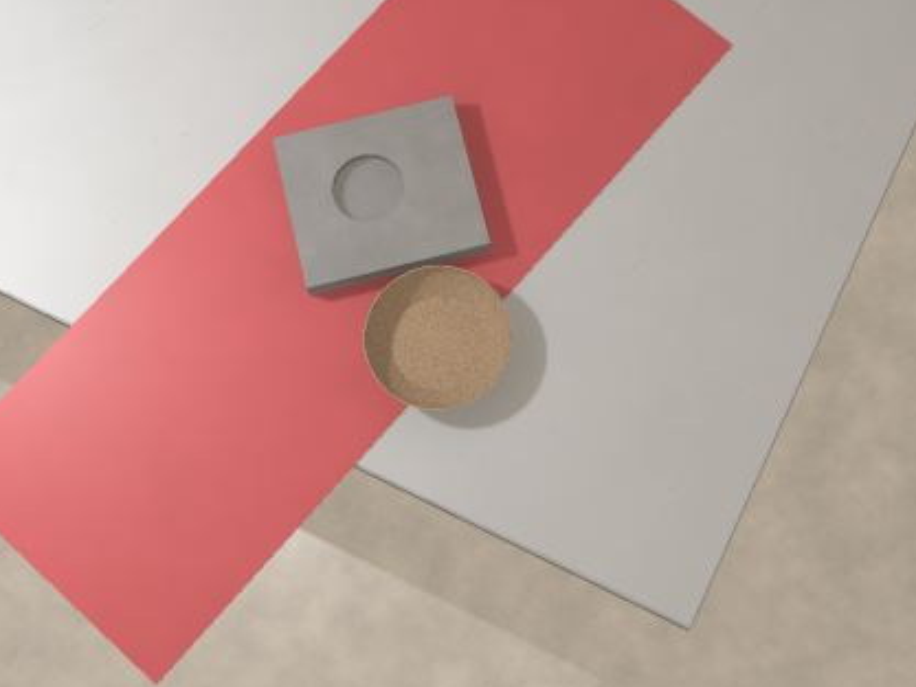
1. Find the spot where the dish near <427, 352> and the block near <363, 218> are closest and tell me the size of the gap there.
0.007 m
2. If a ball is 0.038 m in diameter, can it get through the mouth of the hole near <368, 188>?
Yep
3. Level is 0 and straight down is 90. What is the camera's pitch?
77°
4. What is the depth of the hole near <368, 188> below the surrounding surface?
0.009 m
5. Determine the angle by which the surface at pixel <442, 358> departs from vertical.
90°
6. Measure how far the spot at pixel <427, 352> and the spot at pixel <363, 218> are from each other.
0.113 m
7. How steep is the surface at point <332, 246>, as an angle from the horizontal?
0°
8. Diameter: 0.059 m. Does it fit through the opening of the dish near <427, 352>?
Yep
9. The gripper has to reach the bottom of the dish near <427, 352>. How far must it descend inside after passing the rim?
0.020 m
